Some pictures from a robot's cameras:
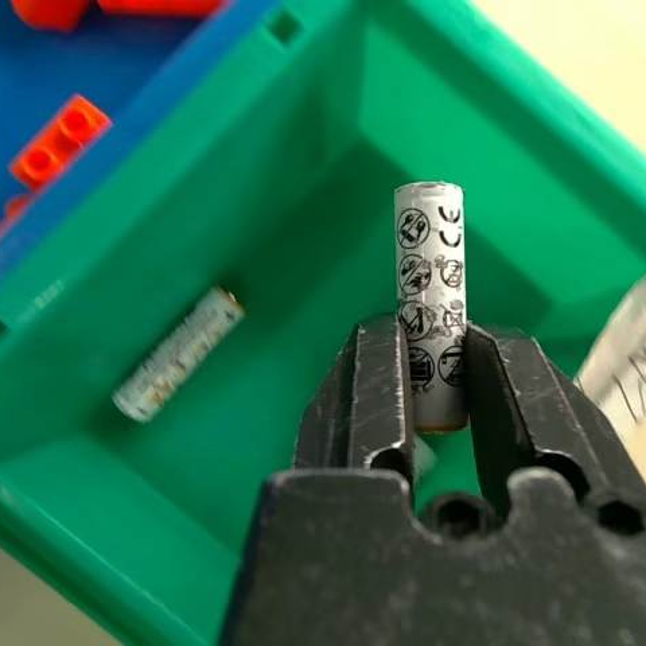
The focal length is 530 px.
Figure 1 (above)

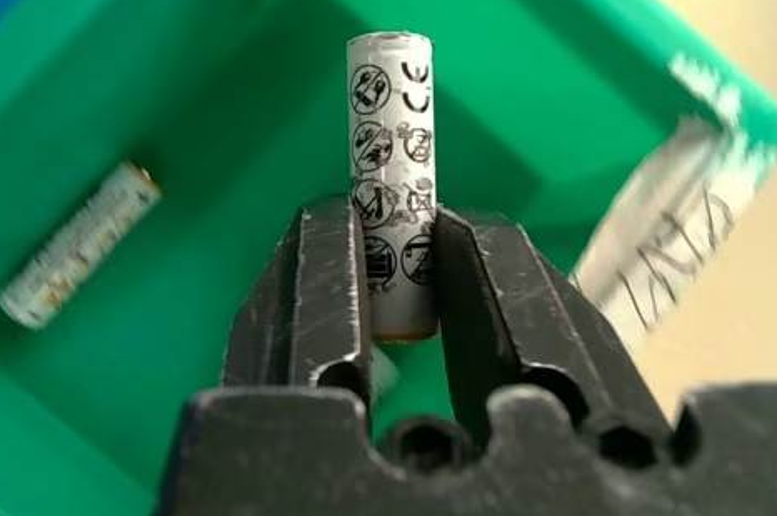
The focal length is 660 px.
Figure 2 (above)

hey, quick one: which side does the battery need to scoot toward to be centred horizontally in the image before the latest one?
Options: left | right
right
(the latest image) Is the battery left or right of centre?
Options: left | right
left
